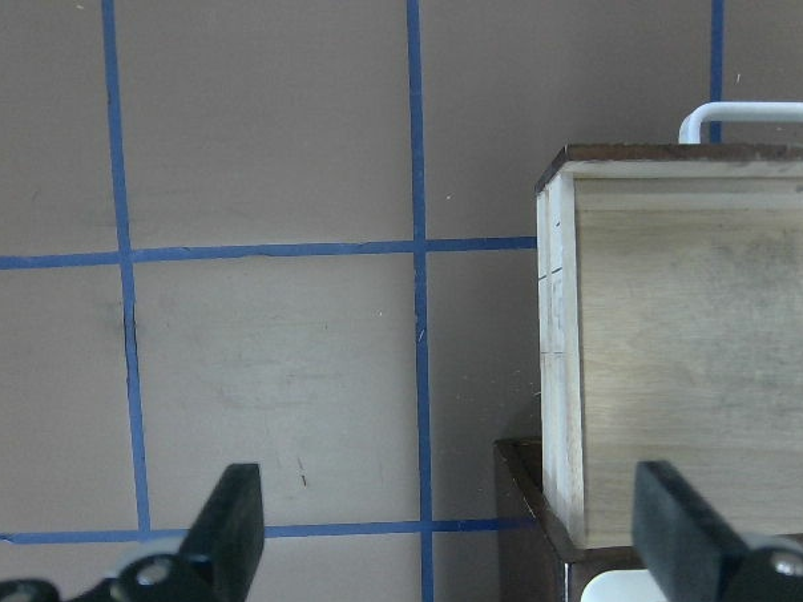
How far in the gripper's pointing direction does the drawer at (685, 360) lie beyond the fingertips in centimetres? Format: JSON
Answer:
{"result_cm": 24.0}
Do we move right or left to line up with the drawer at (685, 360)? Format: JSON
Answer:
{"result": "right"}
